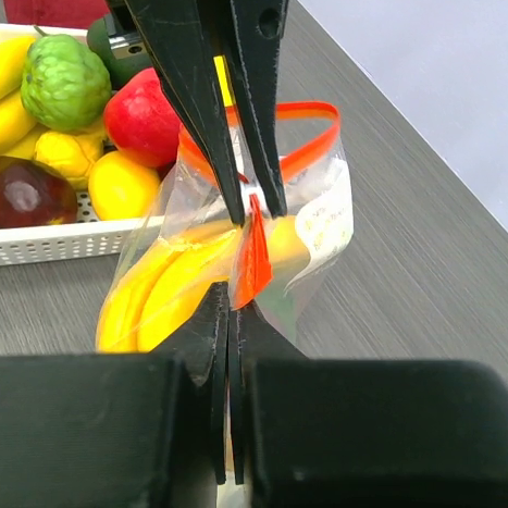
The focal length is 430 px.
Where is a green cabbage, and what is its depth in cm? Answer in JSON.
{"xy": [64, 84], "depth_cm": 34.0}
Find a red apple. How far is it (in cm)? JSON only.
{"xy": [144, 116], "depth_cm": 32.9}
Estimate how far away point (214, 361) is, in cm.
8.3
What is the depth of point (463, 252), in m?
0.55
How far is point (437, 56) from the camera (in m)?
0.59
